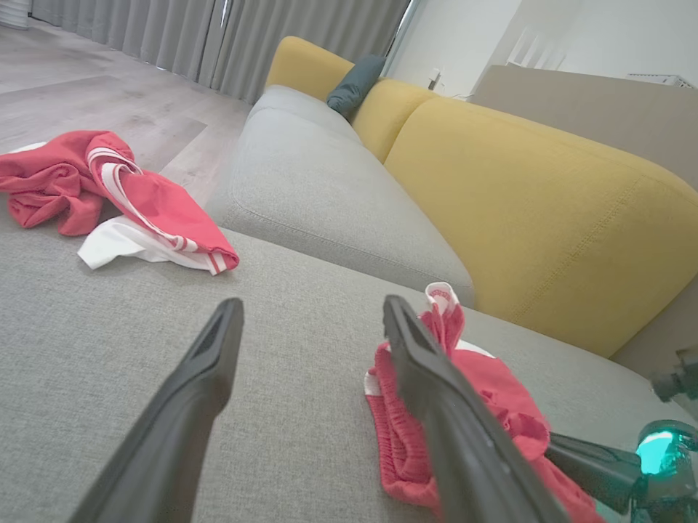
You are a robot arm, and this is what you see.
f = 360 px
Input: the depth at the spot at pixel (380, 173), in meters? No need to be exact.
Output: About 1.20 m.
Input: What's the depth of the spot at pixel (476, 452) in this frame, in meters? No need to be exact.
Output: About 0.06 m.
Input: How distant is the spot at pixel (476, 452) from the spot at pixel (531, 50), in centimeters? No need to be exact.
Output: About 211 cm.
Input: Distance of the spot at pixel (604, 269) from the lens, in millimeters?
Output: About 683 mm.
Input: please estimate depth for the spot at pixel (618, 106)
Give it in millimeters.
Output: About 1068 mm.
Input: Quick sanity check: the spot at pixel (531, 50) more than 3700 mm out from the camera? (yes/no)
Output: No.
